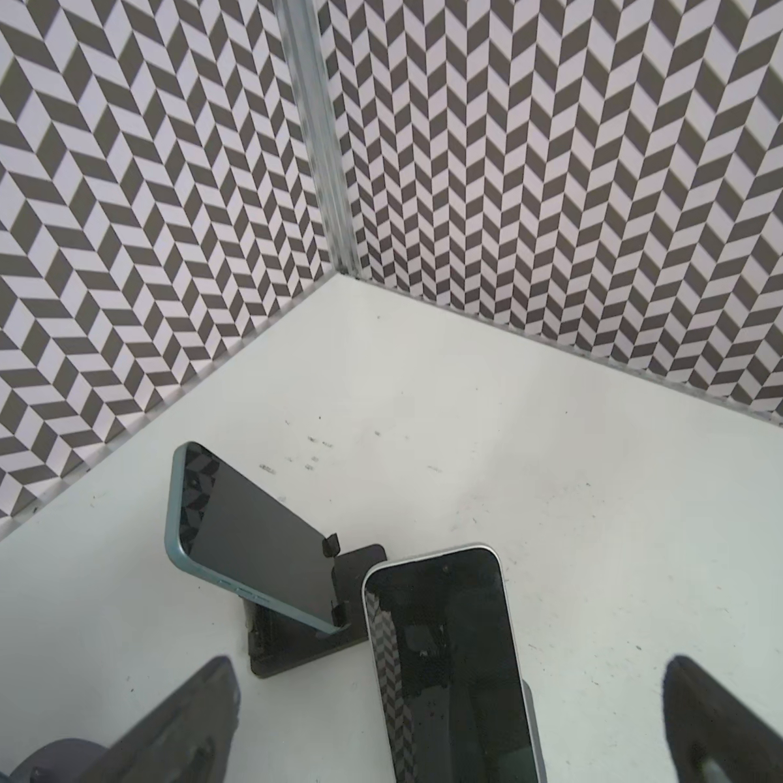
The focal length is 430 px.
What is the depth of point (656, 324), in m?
0.539
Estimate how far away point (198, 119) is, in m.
0.453
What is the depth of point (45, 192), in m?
0.372
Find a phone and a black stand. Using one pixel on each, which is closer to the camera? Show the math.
Phone: pixel (451, 677), depth ≈ 22.1 cm
Black stand: pixel (290, 643), depth ≈ 33.1 cm
Comparison: 22.1 < 33.1
Closer to the camera: phone
